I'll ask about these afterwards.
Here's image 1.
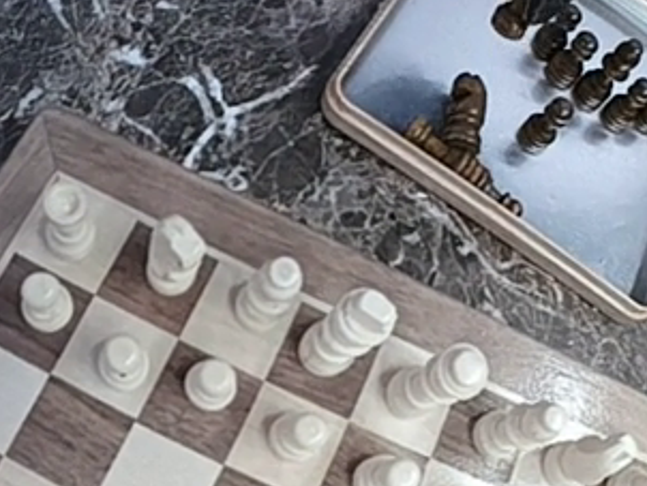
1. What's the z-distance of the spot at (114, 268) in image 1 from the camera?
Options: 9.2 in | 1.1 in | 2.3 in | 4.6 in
9.2 in
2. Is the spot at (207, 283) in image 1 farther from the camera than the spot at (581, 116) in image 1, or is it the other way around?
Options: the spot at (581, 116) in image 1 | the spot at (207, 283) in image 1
the spot at (581, 116) in image 1
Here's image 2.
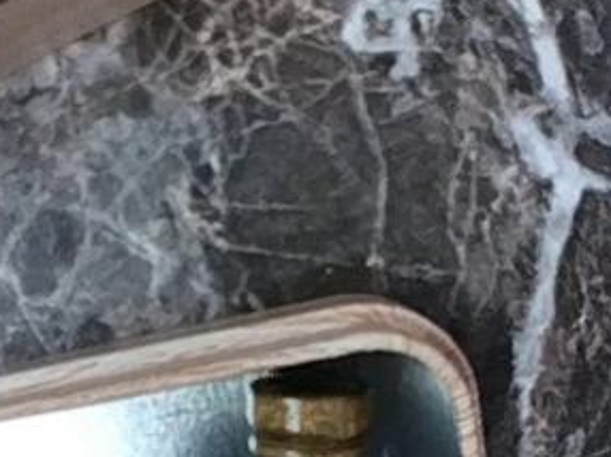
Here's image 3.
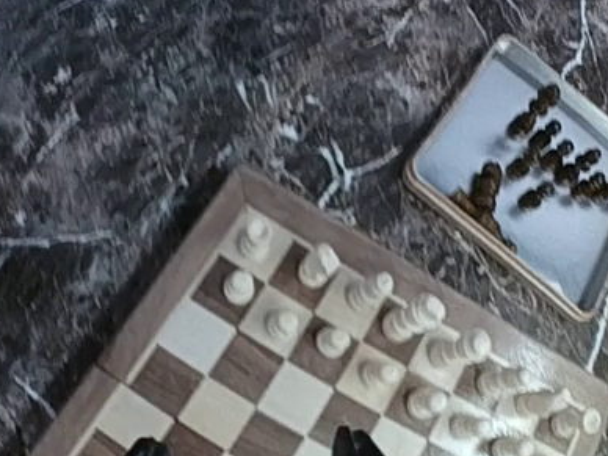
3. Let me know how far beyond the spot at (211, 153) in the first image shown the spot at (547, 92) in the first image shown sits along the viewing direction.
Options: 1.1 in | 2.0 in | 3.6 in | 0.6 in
2.0 in
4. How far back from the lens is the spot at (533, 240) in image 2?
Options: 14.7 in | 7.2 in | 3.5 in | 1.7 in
3.5 in
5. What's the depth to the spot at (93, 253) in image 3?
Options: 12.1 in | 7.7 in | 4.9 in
12.1 in
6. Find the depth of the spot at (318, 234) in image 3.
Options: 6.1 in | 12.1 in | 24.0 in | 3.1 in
12.1 in
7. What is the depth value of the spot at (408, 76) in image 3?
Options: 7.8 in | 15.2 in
15.2 in
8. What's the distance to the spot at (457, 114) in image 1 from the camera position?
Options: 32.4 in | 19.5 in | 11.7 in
11.7 in
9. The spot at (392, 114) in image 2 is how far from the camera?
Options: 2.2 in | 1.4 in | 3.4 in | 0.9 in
3.4 in
